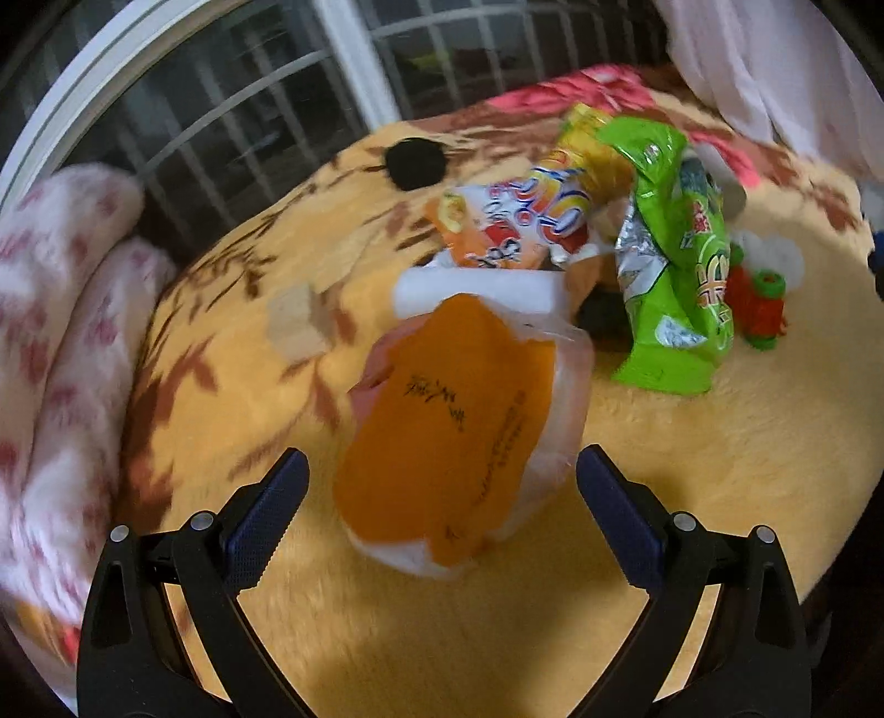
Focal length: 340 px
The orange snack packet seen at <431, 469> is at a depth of 4.0 inches.
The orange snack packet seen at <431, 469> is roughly 2.3 inches across.
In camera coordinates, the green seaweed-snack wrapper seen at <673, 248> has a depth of 4.0 inches.
